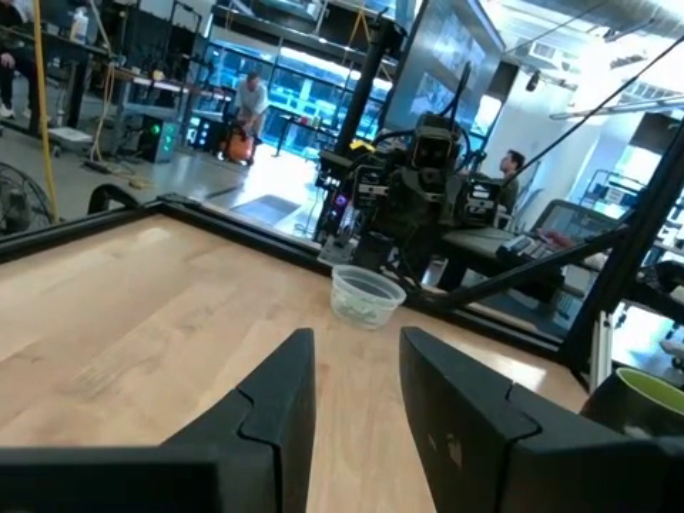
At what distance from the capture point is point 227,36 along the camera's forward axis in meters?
5.16

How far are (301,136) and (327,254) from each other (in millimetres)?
4669

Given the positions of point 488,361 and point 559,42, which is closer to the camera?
point 488,361

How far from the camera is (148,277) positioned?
53.6 cm

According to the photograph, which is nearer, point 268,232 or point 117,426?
point 117,426

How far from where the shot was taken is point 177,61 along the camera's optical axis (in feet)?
16.27

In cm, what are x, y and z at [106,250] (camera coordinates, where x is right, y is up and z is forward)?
(-29.8, 0.8, 56.3)

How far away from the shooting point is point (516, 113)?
17.512 feet

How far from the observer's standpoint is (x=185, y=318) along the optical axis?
47.6 cm

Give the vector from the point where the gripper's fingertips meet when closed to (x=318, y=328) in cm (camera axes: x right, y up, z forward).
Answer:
(-3.3, -6.9, 46.0)

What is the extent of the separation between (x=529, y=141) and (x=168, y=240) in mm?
5451

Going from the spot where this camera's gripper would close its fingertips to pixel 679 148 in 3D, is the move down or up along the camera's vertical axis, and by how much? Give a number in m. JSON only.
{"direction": "up", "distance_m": 0.177}

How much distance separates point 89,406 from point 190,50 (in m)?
5.49

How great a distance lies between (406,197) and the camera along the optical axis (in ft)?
1.95

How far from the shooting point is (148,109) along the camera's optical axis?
4648 mm

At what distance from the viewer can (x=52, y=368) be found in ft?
1.10

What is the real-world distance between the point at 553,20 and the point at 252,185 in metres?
3.63

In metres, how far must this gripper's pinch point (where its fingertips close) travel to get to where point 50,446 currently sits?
0.26

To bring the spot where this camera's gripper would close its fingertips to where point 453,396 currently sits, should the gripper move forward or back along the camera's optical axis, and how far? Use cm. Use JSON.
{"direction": "back", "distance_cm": 3.5}

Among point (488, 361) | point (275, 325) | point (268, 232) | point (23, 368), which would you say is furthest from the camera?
point (268, 232)

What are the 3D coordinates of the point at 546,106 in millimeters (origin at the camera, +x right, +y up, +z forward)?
(2269, 1677, 5294)

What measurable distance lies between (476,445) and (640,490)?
30 mm

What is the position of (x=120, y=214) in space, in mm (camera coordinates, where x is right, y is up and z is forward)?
(-331, 63, 667)

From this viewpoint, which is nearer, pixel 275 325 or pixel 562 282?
pixel 275 325

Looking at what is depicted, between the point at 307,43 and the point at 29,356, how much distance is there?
17.706 ft

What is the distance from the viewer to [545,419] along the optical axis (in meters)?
0.06

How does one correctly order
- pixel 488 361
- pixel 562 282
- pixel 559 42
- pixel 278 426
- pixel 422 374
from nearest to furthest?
pixel 278 426 → pixel 422 374 → pixel 488 361 → pixel 562 282 → pixel 559 42
